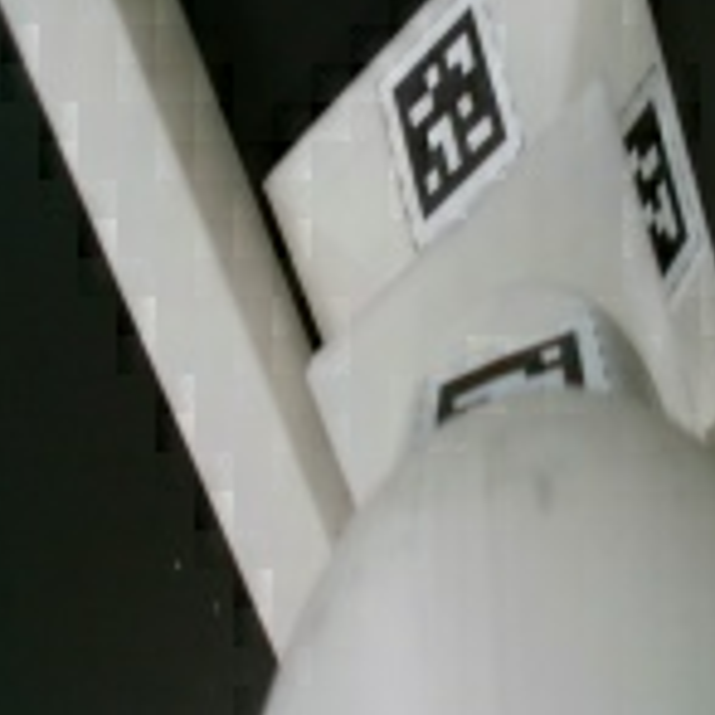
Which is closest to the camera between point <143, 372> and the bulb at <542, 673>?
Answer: The bulb at <542, 673>
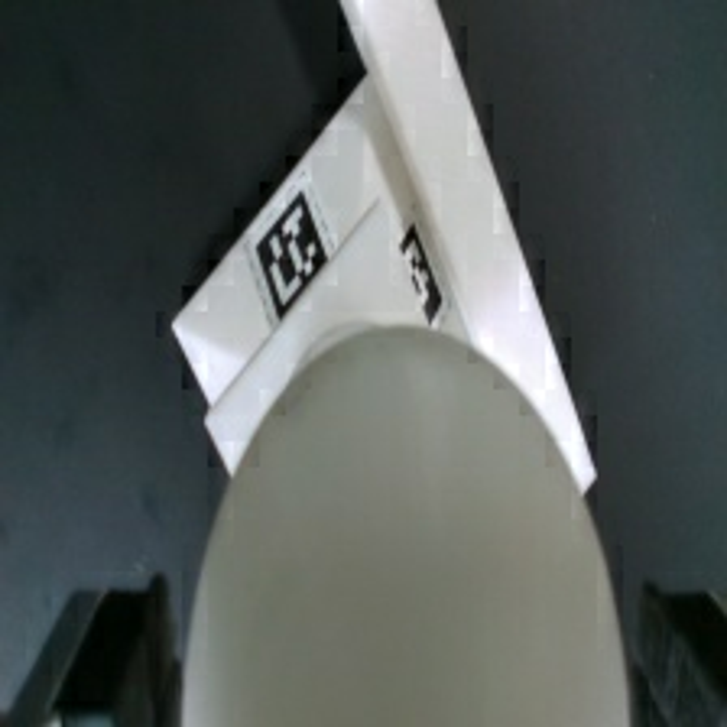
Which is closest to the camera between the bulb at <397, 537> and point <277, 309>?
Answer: The bulb at <397, 537>
